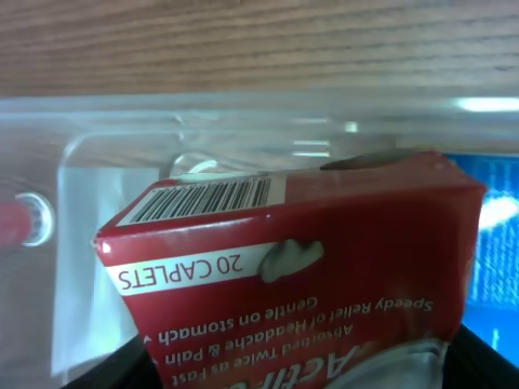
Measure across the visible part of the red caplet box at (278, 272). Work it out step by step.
Actual size ≈ 6.6 cm
Edges: (110, 274), (467, 270)
Size in the image = √((467 − 110)² + (274 − 270)²) = 357 px
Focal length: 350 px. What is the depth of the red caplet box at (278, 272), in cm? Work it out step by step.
Distance from the camera = focal length × actual size / size in the image = 350 × 6.6 / 357 = 6.5 cm
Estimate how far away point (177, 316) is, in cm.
6.2
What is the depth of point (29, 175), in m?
0.230
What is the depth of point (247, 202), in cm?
6.5
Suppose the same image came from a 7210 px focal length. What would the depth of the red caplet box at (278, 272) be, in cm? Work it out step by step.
Distance from the camera = focal length × actual size / size in the image = 7210 × 6.6 / 357 = 133.3 cm
